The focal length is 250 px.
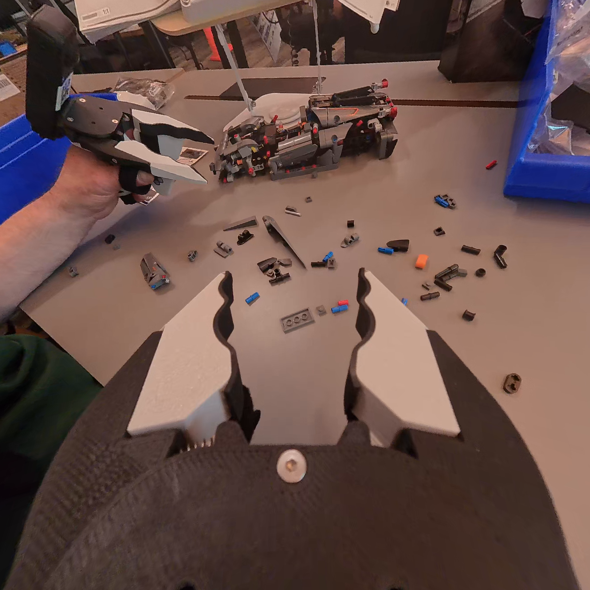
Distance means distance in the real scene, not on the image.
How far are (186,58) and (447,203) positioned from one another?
11.495 ft

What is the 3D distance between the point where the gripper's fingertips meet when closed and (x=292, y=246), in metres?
0.136

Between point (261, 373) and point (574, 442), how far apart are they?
8.77 inches

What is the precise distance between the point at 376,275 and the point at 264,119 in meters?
0.425

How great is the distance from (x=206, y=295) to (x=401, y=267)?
21.2cm

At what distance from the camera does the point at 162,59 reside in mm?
941

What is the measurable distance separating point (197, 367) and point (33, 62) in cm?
35.8

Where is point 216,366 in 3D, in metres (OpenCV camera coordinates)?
(-0.024, 0.022, 0.075)

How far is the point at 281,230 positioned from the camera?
0.321 metres

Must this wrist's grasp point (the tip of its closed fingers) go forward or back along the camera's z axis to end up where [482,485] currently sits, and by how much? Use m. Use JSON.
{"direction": "back", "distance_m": 0.102}

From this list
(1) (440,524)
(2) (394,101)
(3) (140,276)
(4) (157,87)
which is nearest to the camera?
(1) (440,524)

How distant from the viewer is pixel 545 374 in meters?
0.183

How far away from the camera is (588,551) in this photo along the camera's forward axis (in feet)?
0.447

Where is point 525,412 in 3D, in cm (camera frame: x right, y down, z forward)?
(16.1, 8.2, 17.4)

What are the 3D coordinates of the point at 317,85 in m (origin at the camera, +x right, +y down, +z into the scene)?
(0.042, -0.390, 0.461)

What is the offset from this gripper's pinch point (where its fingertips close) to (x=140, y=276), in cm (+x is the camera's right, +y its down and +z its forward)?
(-20.5, -1.0, 17.5)

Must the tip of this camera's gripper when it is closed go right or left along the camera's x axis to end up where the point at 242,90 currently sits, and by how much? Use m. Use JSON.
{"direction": "left", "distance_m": 0.098}

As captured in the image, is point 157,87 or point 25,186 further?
point 157,87

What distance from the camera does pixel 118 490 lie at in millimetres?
49

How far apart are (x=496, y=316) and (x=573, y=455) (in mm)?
100

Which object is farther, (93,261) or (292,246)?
(93,261)

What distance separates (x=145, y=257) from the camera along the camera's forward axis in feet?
1.081

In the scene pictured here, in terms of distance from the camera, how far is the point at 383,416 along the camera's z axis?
65 millimetres

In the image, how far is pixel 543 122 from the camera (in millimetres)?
228

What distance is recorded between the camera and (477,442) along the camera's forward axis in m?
0.058

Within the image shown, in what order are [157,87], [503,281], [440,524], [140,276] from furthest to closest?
[157,87]
[140,276]
[503,281]
[440,524]

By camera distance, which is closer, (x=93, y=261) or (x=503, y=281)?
(x=503, y=281)
